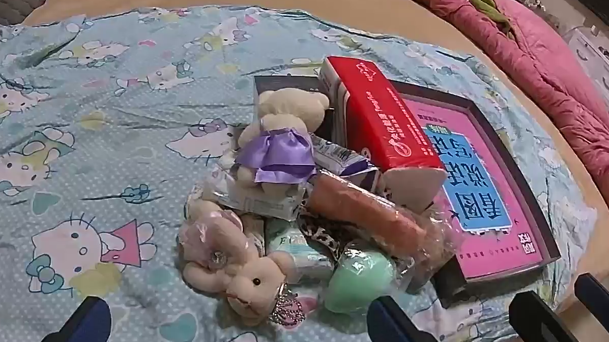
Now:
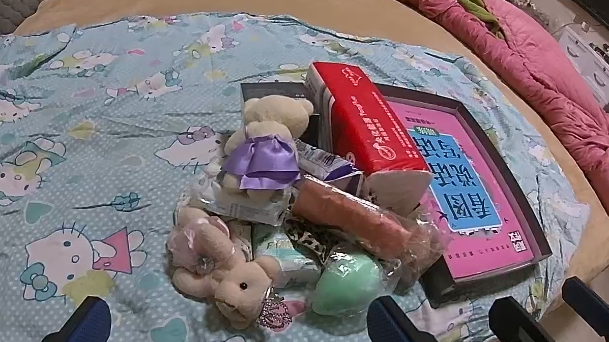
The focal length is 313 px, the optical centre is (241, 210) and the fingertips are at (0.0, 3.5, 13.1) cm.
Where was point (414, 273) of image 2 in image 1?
[427, 272]
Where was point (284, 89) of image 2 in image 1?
[298, 83]
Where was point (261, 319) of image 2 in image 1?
[273, 316]
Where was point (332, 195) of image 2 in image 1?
[348, 191]
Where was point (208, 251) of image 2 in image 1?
[221, 245]
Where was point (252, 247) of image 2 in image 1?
[264, 242]
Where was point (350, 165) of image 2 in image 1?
[366, 161]
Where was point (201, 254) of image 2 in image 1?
[213, 248]
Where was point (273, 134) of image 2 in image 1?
[289, 128]
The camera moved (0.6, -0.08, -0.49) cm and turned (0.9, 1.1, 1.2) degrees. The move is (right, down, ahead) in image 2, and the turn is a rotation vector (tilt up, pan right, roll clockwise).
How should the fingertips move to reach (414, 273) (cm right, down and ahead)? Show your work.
Same point in image 1: (427, 272)
Lens distortion: too large to triangulate
Depth by eye ≈ 23.9 cm
Right of the camera ≈ 15.1 cm
Down from the camera ≈ 5.5 cm
Offset = (right, down, depth) − fingertips = (15.1, 5.5, 23.9) − (0.0, 3.5, 13.1) = (15.1, 2.0, 10.8) cm
Would the fingertips close on that exact spot? no
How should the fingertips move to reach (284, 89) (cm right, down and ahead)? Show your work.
Same point in image 1: (298, 83)
Lens distortion: small
Without the rotation = (298, 83) rotated by (-0.9, -1.1, -1.2) degrees = (289, 88)
Shift in x = 289 − 284 = 5 px, too small to triangulate
Depth by eye ≈ 32.6 cm
Right of the camera ≈ 4.8 cm
Down from the camera ≈ -13.4 cm
Offset = (right, down, depth) − fingertips = (4.8, -13.4, 32.6) − (0.0, 3.5, 13.1) = (4.8, -16.9, 19.5) cm
Would the fingertips close on that exact spot? no
